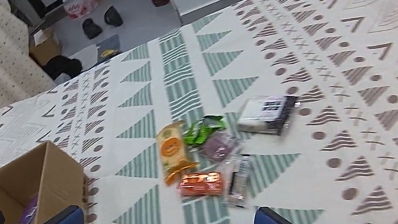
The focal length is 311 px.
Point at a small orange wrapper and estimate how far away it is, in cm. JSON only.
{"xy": [200, 184], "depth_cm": 36.2}
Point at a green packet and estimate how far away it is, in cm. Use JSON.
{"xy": [203, 130], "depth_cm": 41.3}
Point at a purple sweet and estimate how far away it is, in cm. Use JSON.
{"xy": [218, 147], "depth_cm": 38.4}
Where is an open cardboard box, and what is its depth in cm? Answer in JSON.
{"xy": [59, 169], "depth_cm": 39.8}
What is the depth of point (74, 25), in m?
2.410
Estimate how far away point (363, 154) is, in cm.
30.4
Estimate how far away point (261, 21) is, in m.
0.550
